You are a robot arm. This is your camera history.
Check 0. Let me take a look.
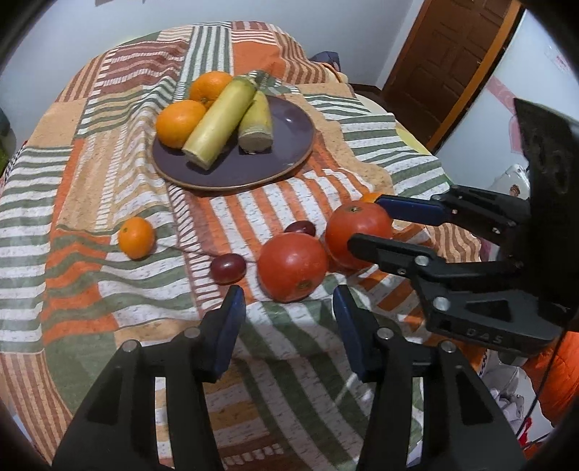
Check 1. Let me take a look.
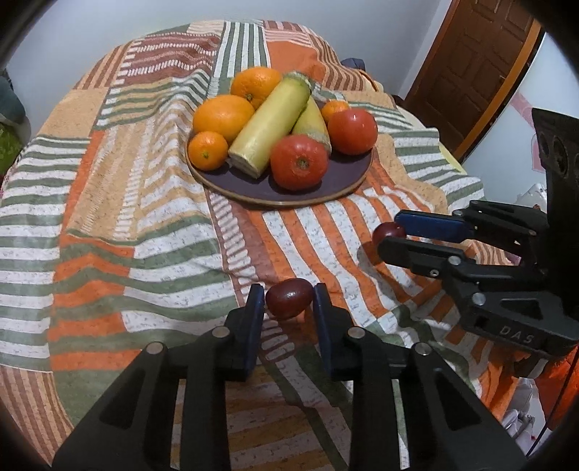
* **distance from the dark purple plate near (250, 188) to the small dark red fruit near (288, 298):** 9.6cm.
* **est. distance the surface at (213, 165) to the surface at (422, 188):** 21.3cm.
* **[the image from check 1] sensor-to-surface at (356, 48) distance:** 115.9cm.
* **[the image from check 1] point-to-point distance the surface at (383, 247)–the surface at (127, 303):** 16.1cm.
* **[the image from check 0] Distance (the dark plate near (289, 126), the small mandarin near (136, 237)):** 20.9cm.
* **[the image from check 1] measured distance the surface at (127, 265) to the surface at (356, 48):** 183.7cm.
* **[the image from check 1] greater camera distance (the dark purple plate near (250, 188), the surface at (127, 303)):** The dark purple plate near (250, 188).
